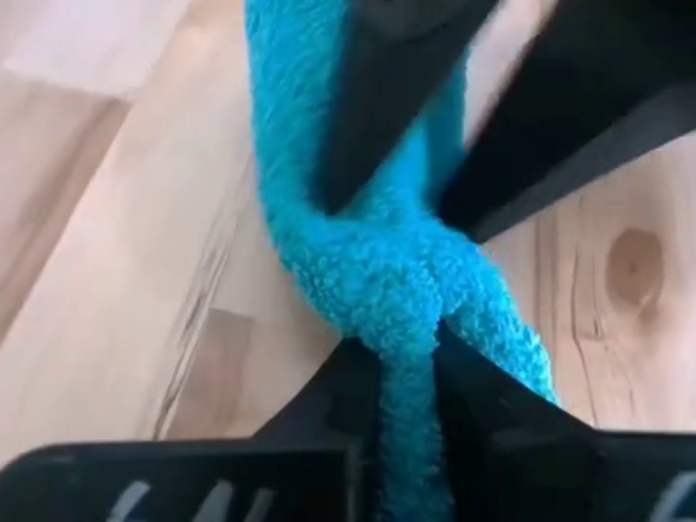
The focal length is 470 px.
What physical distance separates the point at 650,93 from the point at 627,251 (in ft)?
0.15

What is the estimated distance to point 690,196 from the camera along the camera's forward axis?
11.4cm

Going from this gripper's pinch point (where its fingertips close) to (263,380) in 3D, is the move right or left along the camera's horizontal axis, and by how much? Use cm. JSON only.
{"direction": "left", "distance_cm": 2.8}

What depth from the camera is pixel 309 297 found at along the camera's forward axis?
96 millimetres

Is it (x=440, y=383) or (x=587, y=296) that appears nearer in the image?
(x=440, y=383)

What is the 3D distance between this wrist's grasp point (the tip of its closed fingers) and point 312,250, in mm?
31

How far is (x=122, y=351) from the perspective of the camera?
92mm

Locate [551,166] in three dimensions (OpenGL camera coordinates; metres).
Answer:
(0.035, 0.016, -0.081)

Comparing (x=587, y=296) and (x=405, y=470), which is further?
(x=587, y=296)

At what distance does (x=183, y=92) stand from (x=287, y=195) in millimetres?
41

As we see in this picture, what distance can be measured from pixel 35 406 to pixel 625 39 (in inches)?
4.68

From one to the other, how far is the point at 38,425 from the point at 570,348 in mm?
104

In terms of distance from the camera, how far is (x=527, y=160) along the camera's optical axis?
8.3 centimetres

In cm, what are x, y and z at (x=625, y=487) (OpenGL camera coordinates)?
(2.1, -1.7, -3.6)

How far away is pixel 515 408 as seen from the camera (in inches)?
2.58

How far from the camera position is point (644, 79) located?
70mm

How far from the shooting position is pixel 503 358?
0.09m

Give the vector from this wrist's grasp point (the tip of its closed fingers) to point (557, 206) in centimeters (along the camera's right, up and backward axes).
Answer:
(3.8, 3.2, -0.1)

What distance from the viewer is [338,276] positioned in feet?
0.30

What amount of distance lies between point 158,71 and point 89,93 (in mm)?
17

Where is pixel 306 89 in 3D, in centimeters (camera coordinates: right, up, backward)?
(-0.9, 3.7, -10.2)

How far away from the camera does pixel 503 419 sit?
6.3 cm

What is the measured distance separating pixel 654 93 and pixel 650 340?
54 millimetres
